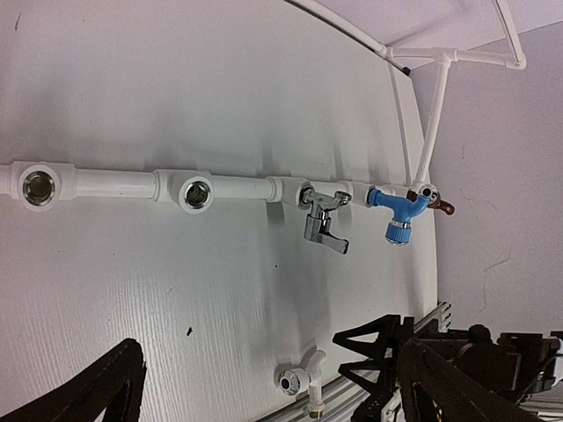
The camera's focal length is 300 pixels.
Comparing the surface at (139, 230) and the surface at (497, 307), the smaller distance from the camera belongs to the surface at (139, 230).
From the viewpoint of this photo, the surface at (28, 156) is 223 mm away.
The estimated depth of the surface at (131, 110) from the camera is 298 mm.
